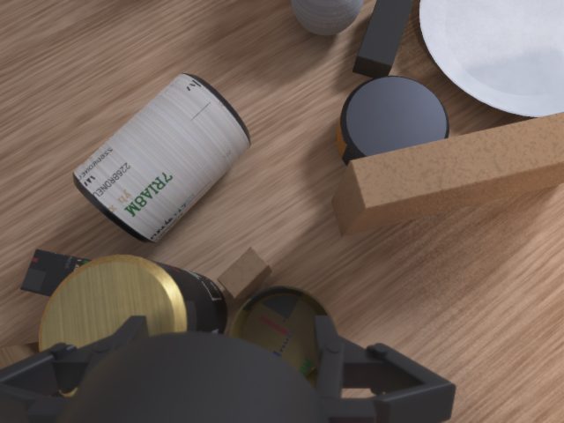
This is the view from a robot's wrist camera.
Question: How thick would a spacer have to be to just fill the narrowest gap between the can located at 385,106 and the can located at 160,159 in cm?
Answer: 7.1 cm

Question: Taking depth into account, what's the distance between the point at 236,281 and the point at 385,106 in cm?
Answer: 17.6 cm

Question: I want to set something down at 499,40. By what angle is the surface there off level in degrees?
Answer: 0 degrees

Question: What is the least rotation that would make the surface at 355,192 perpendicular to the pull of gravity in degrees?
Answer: 89 degrees

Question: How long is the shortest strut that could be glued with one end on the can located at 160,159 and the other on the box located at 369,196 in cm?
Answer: 7.4 cm

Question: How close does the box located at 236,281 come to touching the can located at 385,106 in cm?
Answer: 10.5 cm

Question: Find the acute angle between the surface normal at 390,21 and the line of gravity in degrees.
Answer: 0 degrees

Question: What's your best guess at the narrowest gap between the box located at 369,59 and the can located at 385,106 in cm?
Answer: 1.5 cm

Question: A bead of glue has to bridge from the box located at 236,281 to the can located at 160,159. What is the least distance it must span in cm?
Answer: 5.6 cm

